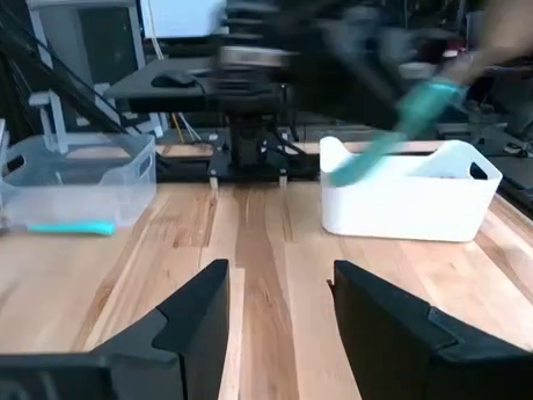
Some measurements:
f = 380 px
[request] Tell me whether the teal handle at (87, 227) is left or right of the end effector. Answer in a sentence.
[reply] It's left for the teal handle at (87, 227).
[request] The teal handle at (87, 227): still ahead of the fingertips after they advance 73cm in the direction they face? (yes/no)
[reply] no
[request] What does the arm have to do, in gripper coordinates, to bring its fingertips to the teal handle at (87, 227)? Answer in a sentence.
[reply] Move the gripper 21.3cm left, 12.9cm down and 32.7cm forward.
